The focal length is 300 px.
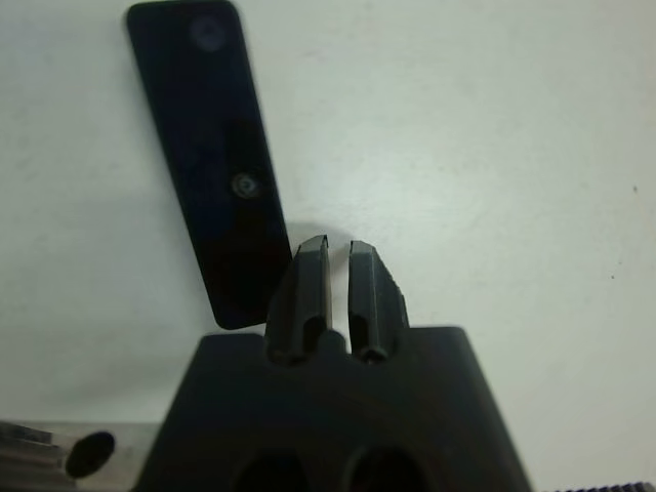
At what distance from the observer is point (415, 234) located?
0.414ft

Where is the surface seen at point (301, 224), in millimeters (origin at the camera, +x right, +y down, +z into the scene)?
(-14, -14, 115)

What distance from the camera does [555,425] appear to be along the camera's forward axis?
0.632 feet

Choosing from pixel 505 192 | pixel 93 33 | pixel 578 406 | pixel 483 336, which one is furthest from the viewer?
pixel 578 406

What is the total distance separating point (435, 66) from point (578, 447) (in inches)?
10.25

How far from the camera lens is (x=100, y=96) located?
89mm

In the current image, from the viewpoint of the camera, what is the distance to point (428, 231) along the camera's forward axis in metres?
0.127

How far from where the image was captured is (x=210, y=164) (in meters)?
0.099

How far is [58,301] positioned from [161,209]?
50 mm

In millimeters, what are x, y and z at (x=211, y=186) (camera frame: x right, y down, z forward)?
(-42, -26, 102)

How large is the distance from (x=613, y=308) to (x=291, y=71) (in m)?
0.200

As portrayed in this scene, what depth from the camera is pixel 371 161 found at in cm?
11.2

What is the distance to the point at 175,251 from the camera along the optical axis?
0.356ft

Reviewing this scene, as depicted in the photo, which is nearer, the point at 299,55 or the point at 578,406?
the point at 299,55

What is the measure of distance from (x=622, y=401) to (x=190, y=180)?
289mm

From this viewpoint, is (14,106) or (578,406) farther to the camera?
(578,406)

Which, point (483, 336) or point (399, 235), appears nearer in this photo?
point (399, 235)

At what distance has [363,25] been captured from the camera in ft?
0.318

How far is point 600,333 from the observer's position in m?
0.171

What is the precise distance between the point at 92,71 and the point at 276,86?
0.053 m

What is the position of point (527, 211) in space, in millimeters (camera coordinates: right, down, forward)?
(83, -22, 133)

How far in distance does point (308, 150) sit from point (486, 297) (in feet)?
0.347

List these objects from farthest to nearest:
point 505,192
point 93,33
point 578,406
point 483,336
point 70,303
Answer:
1. point 578,406
2. point 483,336
3. point 505,192
4. point 70,303
5. point 93,33
